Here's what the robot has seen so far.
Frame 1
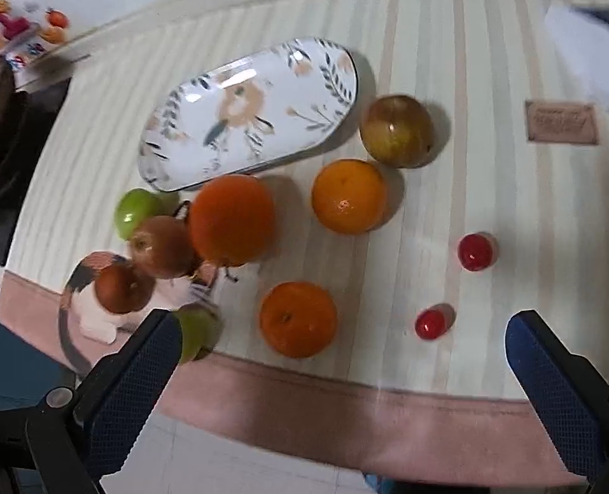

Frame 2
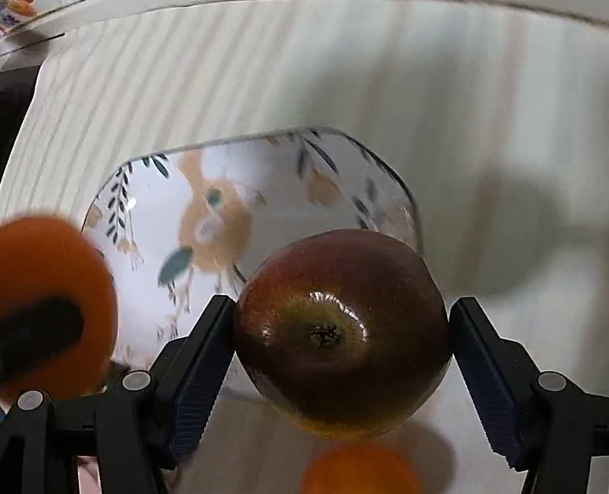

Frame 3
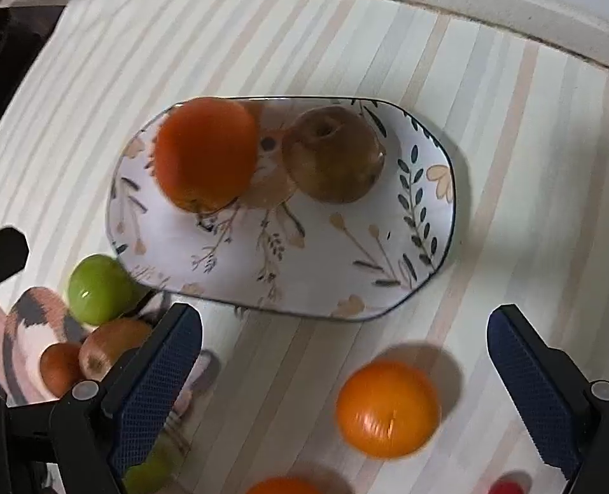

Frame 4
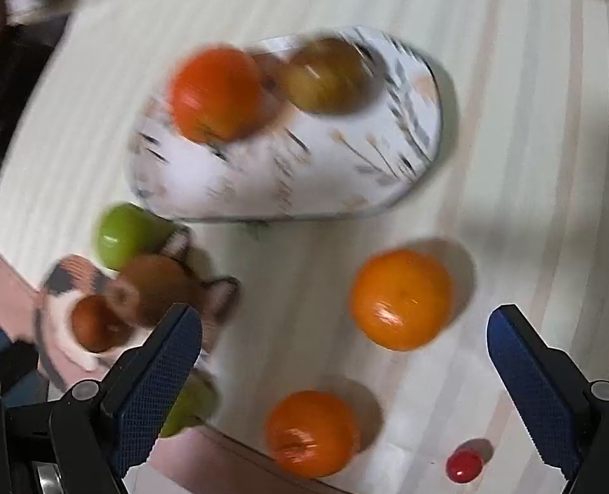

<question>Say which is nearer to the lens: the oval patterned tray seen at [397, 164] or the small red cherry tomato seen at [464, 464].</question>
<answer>the small red cherry tomato</answer>
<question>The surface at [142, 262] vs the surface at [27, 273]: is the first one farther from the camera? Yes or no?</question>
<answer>no</answer>
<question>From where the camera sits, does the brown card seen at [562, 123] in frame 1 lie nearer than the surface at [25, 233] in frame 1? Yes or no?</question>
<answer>yes</answer>
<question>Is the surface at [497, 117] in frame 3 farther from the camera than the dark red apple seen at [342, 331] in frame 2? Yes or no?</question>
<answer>yes</answer>
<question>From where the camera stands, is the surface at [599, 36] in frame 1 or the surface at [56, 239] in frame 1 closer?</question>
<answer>the surface at [599, 36] in frame 1</answer>
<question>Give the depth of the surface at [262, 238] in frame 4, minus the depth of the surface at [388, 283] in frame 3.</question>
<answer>2.3 inches</answer>
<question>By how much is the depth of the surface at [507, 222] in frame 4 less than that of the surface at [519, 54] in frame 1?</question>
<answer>3.2 inches</answer>
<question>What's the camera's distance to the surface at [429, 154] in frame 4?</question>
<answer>roughly 9.7 inches</answer>
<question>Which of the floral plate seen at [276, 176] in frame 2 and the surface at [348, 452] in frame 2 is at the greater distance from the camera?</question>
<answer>the floral plate seen at [276, 176] in frame 2</answer>
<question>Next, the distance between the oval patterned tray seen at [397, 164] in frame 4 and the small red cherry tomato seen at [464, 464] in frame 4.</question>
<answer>roughly 8.4 inches</answer>
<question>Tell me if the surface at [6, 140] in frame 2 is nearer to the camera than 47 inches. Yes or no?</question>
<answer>yes</answer>
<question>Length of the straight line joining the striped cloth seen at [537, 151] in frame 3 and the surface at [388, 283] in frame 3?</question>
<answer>roughly 6.0 inches</answer>
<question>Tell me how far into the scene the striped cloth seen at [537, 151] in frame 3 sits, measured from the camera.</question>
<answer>roughly 10.0 inches</answer>
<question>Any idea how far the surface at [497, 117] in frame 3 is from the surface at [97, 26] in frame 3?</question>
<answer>roughly 19.5 inches</answer>
